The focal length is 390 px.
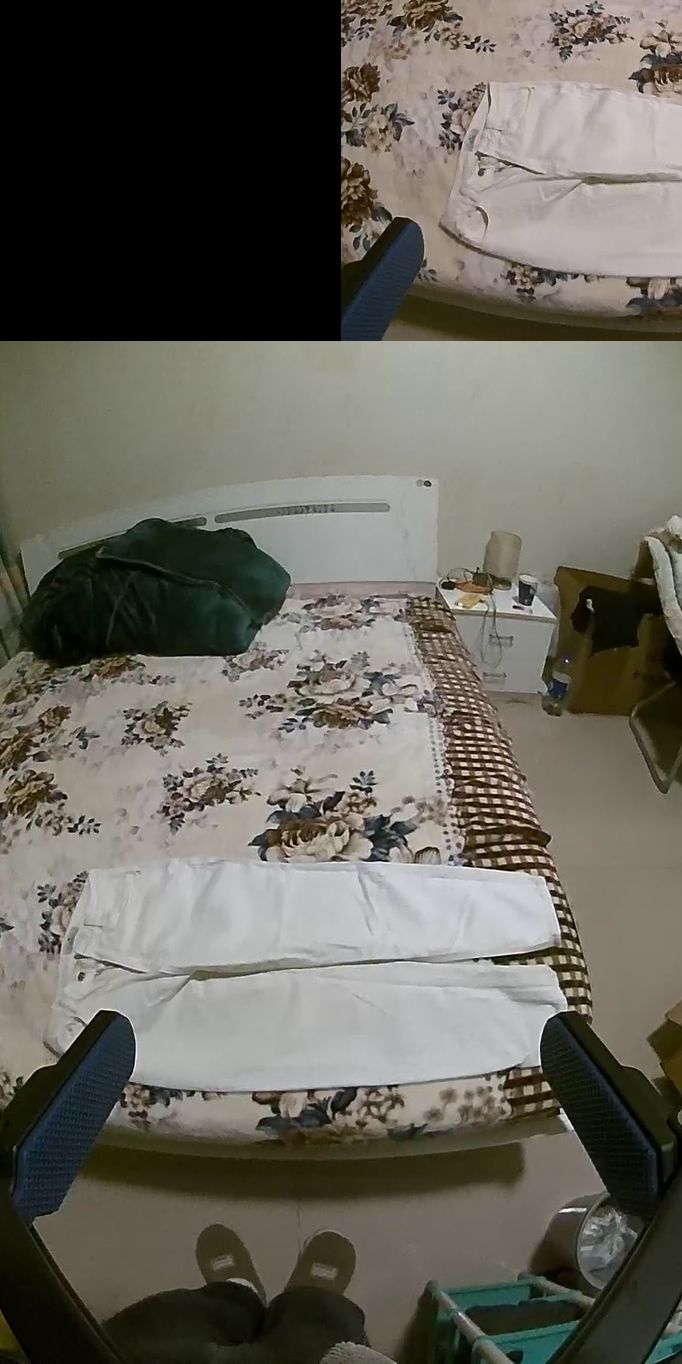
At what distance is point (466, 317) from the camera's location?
3.656 ft

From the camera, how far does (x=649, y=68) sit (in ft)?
2.726

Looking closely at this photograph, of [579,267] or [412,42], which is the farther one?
[412,42]

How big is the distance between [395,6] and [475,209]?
2.344 feet

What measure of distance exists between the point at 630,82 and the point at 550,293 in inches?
19.20

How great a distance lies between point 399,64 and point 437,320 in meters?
0.758

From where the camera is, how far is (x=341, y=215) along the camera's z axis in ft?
2.788

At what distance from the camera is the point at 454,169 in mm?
823

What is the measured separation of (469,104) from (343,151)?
0.341 metres

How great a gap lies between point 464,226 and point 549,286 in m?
0.203

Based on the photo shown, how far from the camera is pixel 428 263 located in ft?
2.618

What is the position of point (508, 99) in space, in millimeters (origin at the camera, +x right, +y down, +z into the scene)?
(-8, -158, 858)

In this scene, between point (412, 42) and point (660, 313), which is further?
point (412, 42)

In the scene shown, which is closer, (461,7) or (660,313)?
(660,313)

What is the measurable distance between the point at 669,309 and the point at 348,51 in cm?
105.6

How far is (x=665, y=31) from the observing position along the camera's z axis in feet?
2.873

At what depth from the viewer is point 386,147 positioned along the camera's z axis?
878mm

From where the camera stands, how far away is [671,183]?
71.4 cm

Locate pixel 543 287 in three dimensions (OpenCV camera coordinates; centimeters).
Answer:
(5.6, 22.7, 72.3)

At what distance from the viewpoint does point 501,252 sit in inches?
29.49

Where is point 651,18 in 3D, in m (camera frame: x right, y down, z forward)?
(0.364, -0.397, 0.908)
